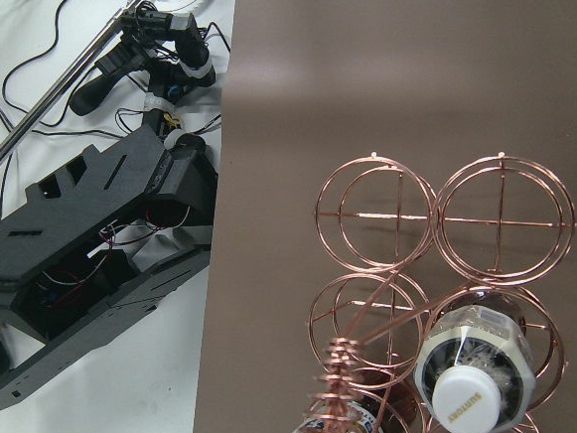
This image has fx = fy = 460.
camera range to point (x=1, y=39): 29 inches
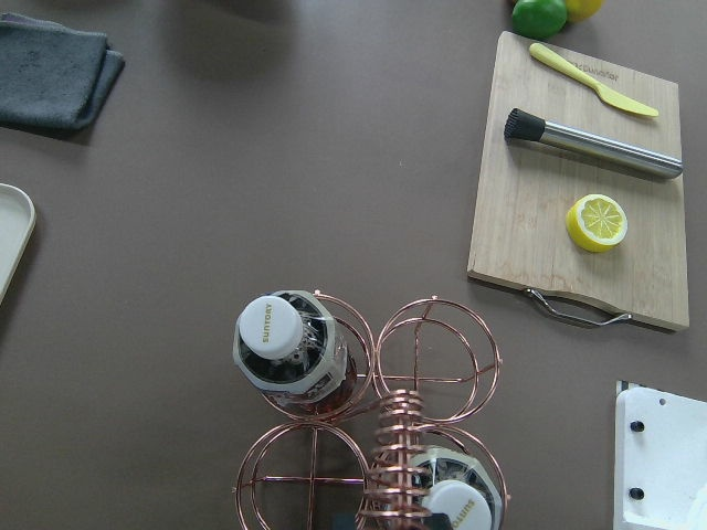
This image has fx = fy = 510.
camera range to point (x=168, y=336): 18 inches
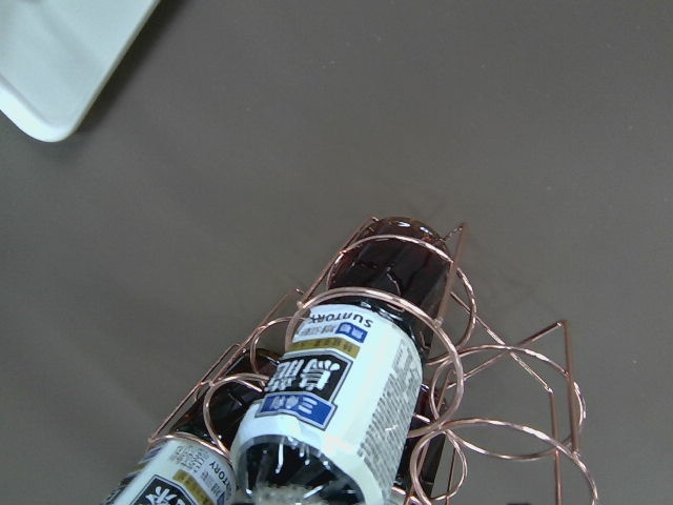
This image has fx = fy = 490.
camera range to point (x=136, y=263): 16 inches
